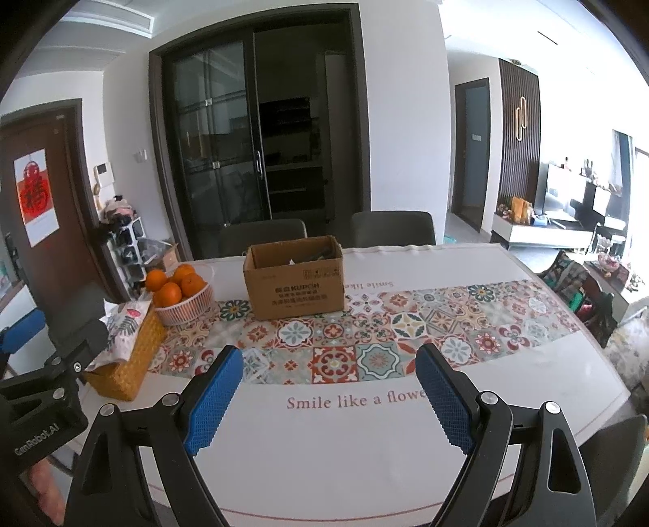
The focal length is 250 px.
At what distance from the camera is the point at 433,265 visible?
0.816m

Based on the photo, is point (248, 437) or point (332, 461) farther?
point (248, 437)

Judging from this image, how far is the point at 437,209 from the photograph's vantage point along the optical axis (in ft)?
5.564

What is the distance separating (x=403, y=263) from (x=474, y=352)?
424 mm

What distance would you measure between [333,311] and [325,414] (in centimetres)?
28.4

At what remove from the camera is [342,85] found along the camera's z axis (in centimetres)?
140.6

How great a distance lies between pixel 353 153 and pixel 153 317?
1681 millimetres

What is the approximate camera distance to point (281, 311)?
0.615m

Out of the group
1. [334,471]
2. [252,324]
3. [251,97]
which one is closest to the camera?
[334,471]

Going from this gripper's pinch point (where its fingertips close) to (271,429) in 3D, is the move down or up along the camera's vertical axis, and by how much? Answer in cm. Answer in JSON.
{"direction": "down", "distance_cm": 22.8}

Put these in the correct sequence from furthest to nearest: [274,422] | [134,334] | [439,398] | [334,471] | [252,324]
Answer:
[252,324], [134,334], [274,422], [334,471], [439,398]

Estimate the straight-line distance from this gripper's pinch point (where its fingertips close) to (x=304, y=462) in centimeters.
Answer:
32.3

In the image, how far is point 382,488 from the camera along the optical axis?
272mm

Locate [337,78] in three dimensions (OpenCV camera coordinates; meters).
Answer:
(0.067, -1.451, 1.376)

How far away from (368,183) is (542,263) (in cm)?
224.9

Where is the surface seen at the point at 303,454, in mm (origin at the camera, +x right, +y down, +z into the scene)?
(-41, 285, 333)

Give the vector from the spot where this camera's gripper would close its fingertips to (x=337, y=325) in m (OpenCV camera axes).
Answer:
(0.021, 0.075, 0.472)

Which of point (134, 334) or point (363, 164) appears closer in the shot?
point (134, 334)

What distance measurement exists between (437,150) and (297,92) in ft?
7.877

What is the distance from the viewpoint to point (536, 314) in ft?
1.785

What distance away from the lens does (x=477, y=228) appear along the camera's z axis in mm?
2950

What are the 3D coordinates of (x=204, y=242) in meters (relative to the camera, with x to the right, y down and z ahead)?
(-1.055, -0.316, 1.928)

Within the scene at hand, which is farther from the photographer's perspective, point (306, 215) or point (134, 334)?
point (306, 215)

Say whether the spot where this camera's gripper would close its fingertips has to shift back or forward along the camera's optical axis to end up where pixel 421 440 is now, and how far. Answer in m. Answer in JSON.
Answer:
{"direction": "forward", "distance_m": 0.205}

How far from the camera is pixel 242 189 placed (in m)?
1.706

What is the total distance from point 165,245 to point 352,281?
1697mm

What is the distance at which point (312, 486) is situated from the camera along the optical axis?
0.285 metres
